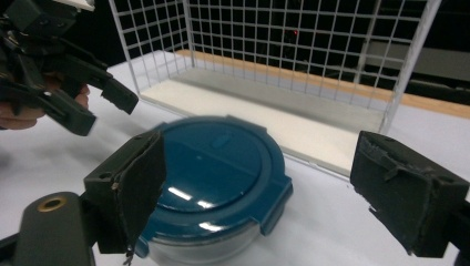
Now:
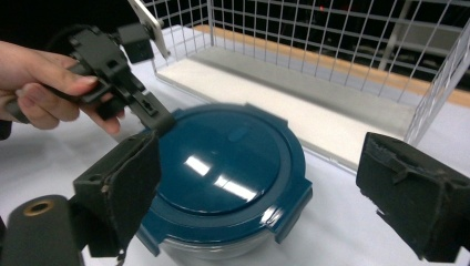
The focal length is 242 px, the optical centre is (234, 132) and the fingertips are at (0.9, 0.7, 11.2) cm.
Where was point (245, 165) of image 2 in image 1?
[228, 167]
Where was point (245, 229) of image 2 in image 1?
[232, 222]
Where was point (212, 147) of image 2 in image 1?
[196, 153]
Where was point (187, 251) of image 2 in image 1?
[175, 250]
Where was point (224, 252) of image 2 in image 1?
[214, 248]
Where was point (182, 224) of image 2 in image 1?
[171, 222]
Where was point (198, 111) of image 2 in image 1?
[182, 123]
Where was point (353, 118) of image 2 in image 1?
[328, 124]
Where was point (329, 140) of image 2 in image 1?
[308, 145]
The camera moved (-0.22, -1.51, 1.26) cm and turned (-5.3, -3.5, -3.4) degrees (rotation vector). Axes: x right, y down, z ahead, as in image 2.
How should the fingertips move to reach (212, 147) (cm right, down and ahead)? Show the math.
Same point in image 1: (196, 153)
Lens distortion: small
With the camera's turn undone = (196, 153) rotated by (5.3, 3.5, 3.4) degrees = (211, 129)
Parallax in y = 129 - 147 = -18 px
Pixels from centre = 129 - 132 = -3 px
Depth = (focal length * move down - pixels from centre * move ahead) / parallax = (242 * (-1.51) - (-3) * 1.26) / (-18) = (-365.42 - (-3.78)) / (-18) = -361.64 / (-18) = 20.1 cm
Right of the camera = (x - centre x) * depth / focal length = (212 - 234) * 20.1 / 242 = -1.8 cm
Down from the camera = (y - centre y) * depth / focal length = (147 - 132) * 20.1 / 242 = 1.2 cm
Offset = (right, down, depth) - fingertips = (-1.8, 1.2, 20.1) - (0.9, 0.7, 11.2) = (-2.7, 0.5, 8.9) cm
Between the fingers? no
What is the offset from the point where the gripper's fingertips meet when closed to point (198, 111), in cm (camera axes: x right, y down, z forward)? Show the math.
Same point in image 1: (182, 123)
Lens distortion: small
With the camera's turn undone = (182, 123) rotated by (5.3, 3.5, 3.4) degrees = (198, 98)
Parallax in y = 98 - 111 = -13 px
Pixels from centre = 98 - 132 = -34 px
Depth = (focal length * move down - pixels from centre * move ahead) / parallax = (242 * (-1.51) - (-34) * 1.26) / (-13) = (-365.42 - (-42.84)) / (-13) = -322.58 / (-13) = 24.8 cm
Right of the camera = (x - centre x) * depth / focal length = (198 - 234) * 24.8 / 242 = -3.7 cm
Down from the camera = (y - centre y) * depth / focal length = (111 - 132) * 24.8 / 242 = -2.2 cm
Offset = (right, down, depth) - fingertips = (-3.7, -2.2, 24.8) - (0.9, 0.7, 11.2) = (-4.6, -2.9, 13.6) cm
Between the fingers? no
